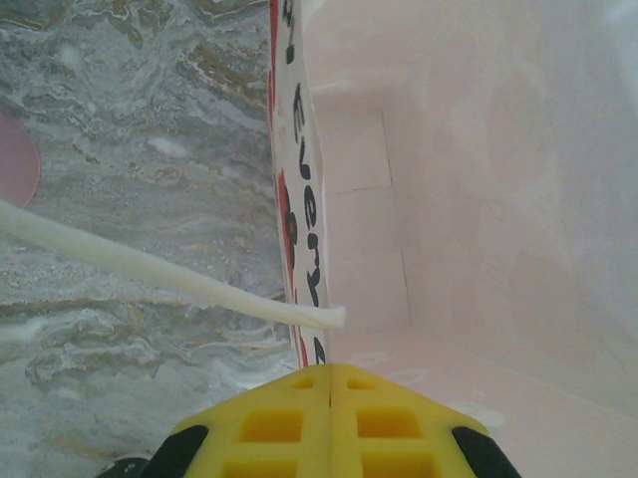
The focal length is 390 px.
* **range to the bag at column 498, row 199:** 24.9 cm
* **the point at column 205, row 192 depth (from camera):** 34.6 cm
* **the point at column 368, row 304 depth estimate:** 35.0 cm
